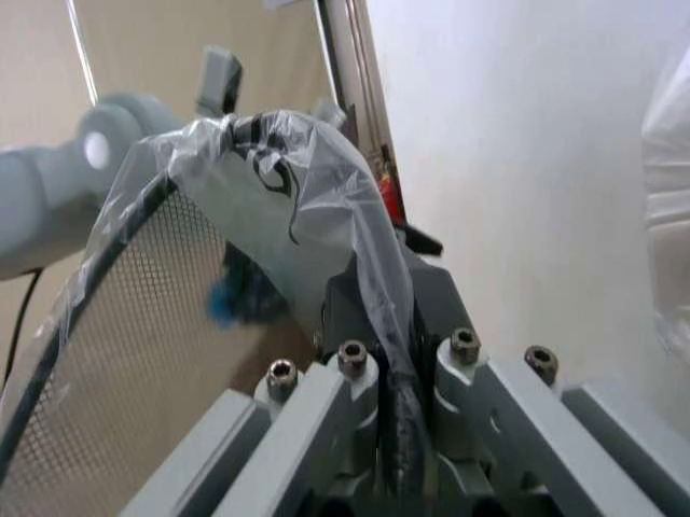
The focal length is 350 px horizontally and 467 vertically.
Please report the distance between the lens and pixel (50, 71). I need it in inches.
Answer:
64.0 inches
Which one is more distant from the lens: pixel (93, 361) or pixel (613, 262)?
Answer:
pixel (613, 262)
How far is pixel (112, 67) from me, looking through this camera in inches?
Answer:
68.2 inches
Compare the depth of pixel (155, 262) and pixel (635, 201); which is closer to the camera?
Answer:
pixel (155, 262)
What's the distance between pixel (535, 281) and pixel (112, 67) in inches?
Answer:
78.7 inches
Say the depth of pixel (535, 281). I need it in inches.
Answer:
23.5 inches
How far apart are pixel (93, 361) and pixel (613, 262) in real space, point to point in inches?
Answer:
22.3 inches
